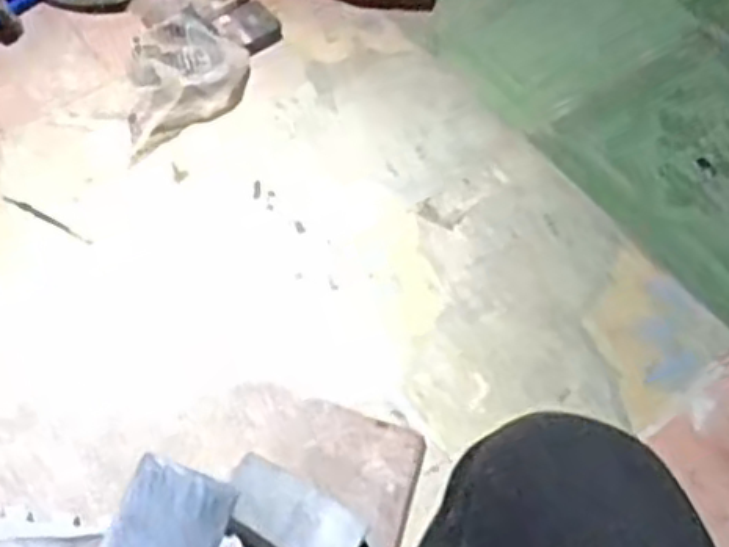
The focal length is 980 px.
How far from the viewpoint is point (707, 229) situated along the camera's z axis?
1.330 meters

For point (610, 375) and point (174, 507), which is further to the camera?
point (610, 375)

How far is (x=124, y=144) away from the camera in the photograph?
4.140 ft

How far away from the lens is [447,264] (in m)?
1.267

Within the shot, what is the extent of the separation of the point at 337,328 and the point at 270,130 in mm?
301

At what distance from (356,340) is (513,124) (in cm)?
43.9

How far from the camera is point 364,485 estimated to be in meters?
0.671

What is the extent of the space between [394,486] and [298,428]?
0.076 m

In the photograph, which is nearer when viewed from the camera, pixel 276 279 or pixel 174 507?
pixel 174 507

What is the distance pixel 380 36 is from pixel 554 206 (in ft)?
1.195

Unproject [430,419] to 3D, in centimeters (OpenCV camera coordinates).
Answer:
(7.3, 16.9, 114.9)

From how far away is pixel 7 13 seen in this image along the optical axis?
4.243 feet

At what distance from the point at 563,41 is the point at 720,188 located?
0.305 meters

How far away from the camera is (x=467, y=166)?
1358mm

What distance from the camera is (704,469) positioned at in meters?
1.169

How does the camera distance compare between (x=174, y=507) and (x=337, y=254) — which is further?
(x=337, y=254)

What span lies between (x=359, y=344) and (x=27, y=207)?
0.458 m

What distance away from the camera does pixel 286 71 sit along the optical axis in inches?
54.26

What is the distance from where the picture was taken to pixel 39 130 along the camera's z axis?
125.7 cm

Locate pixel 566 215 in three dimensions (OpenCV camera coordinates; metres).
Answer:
(0.259, -0.076, 1.331)

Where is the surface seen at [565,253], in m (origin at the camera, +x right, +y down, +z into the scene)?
(0.249, -0.025, 1.288)
